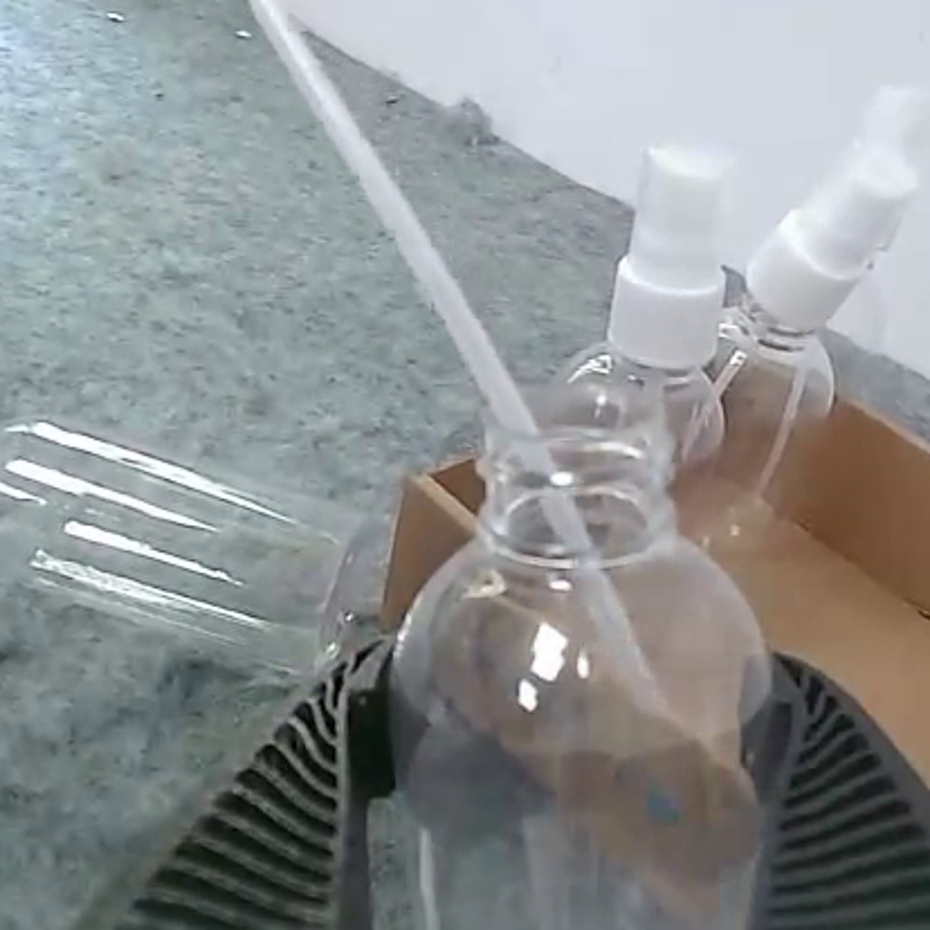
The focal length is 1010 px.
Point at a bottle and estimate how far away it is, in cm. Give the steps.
Location: (582, 798)
Opposite edges: (391, 691), (767, 691)
Apparent size = 767 - 391 = 376 px
Actual size ≈ 4.3 cm
Depth = focal length · actual size / apparent size = 1010 · 4.3 / 376 = 11.6 cm
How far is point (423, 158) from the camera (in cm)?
54.9
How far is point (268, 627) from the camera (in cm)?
27.3
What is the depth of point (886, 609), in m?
0.347
